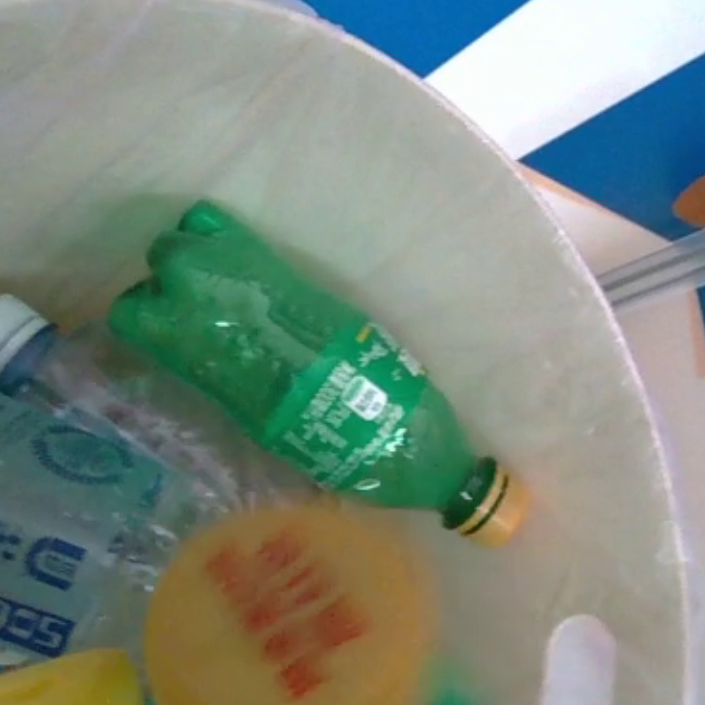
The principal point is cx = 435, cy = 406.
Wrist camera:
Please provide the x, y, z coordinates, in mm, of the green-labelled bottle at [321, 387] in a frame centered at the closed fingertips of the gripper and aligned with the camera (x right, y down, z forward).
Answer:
(-38, -41, 147)
